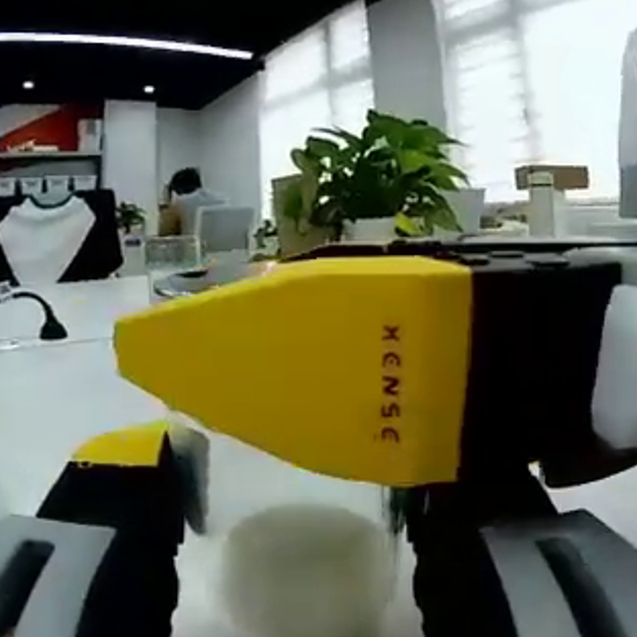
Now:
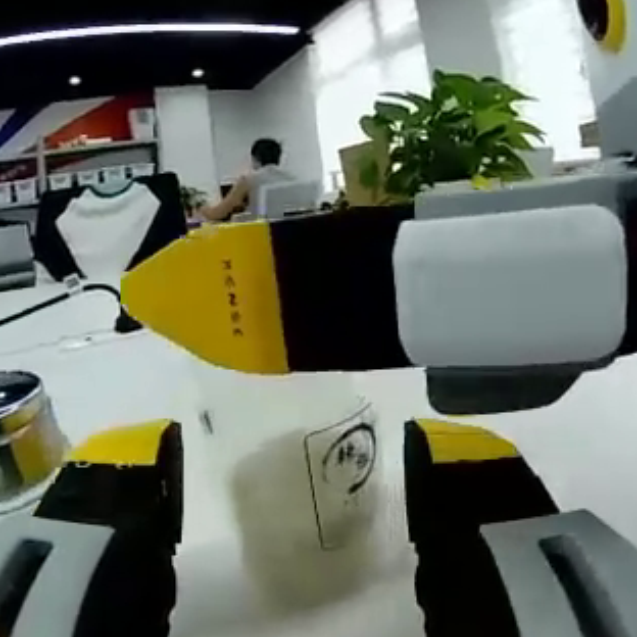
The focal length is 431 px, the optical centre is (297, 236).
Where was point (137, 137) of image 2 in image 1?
[83, 149]
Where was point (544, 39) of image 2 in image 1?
[487, 83]
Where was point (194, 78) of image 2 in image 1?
[145, 94]
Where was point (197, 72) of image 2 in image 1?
[148, 88]
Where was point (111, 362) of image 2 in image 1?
[33, 365]
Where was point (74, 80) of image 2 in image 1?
[28, 84]
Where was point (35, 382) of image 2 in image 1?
out of view
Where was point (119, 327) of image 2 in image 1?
[44, 335]
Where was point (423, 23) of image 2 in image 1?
[374, 59]
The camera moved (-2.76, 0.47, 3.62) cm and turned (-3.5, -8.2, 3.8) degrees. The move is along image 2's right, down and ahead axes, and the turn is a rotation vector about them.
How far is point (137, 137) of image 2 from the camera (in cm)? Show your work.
Same point in image 1: (83, 149)
Lens distortion: too large to triangulate
Depth: about 464.1 cm
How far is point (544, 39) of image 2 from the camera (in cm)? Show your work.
Same point in image 1: (487, 83)
Lens distortion: too large to triangulate
Depth: about 195.3 cm
